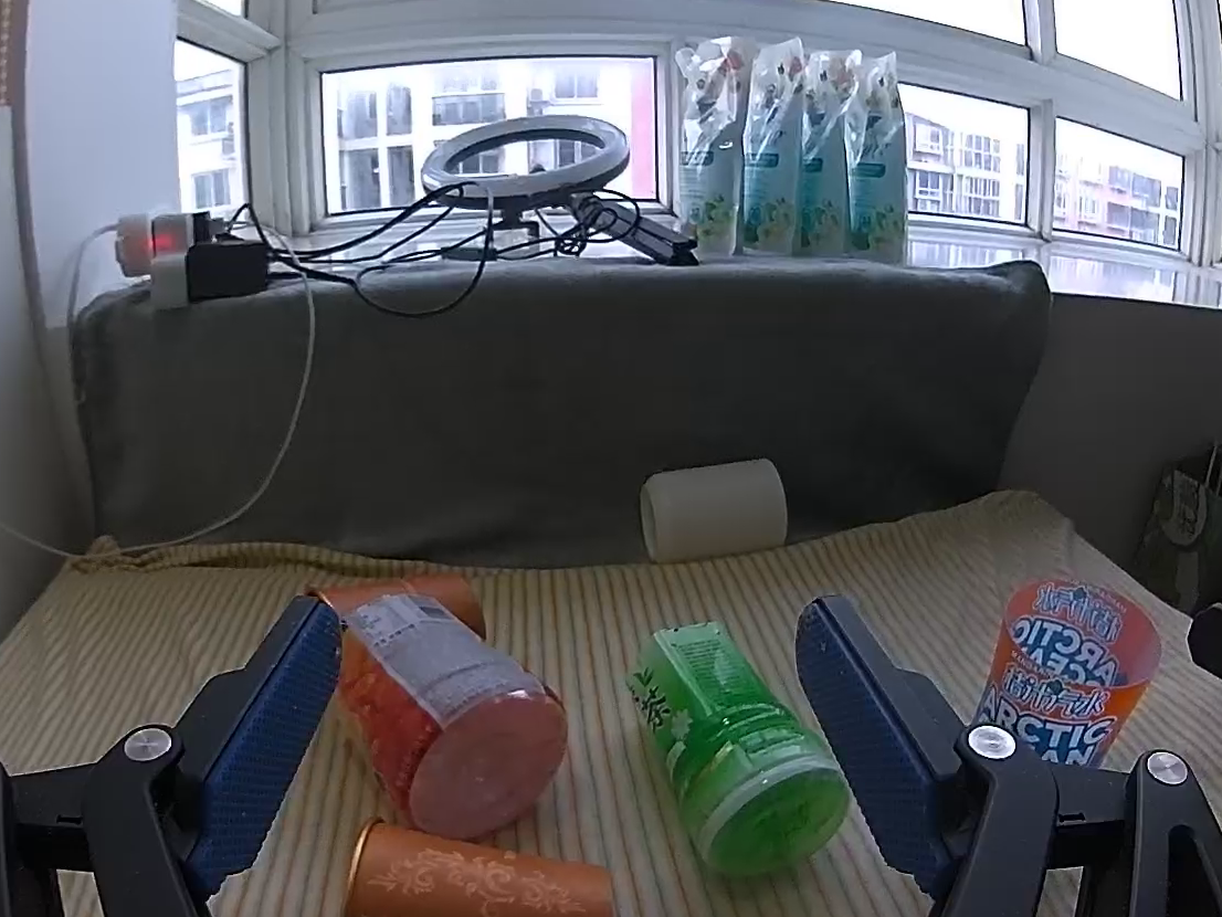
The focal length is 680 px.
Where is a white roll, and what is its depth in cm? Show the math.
Location: (716, 510)
Edge pixels: (640, 521), (786, 502)
Apparent size = sqrt((786 - 640)^2 + (521 - 502)^2) = 147 px
Physical size: about 10.8 cm
Distance from the camera = focal length * physical size / apparent size = 680 * 10.8 / 147 = 50.0 cm
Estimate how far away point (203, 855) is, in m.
0.061
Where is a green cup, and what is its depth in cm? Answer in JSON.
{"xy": [733, 759], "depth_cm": 23.4}
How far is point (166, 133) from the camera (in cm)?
64.7
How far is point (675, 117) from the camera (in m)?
1.162
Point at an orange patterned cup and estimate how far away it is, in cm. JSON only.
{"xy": [473, 914], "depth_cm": 17.1}
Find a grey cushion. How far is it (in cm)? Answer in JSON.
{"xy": [561, 394], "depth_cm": 49.5}
